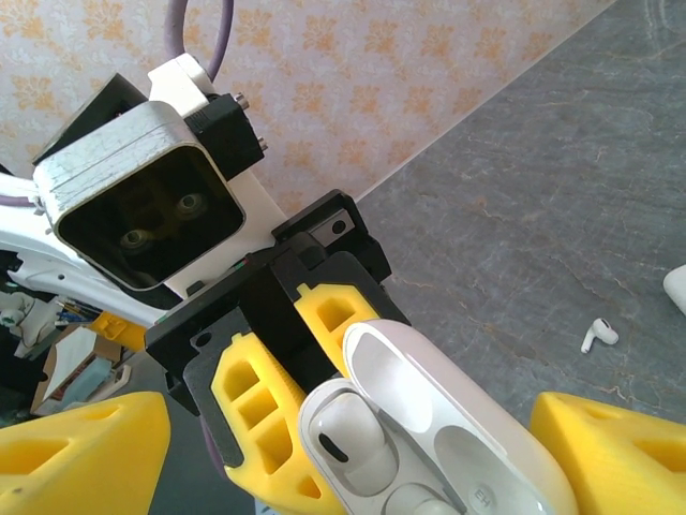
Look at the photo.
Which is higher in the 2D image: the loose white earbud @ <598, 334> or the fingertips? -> the loose white earbud @ <598, 334>
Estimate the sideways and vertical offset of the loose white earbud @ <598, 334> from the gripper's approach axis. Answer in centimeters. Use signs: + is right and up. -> (21.5, -14.5)
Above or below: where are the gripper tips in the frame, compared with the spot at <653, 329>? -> below
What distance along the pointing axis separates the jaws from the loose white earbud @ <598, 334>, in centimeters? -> 22.2
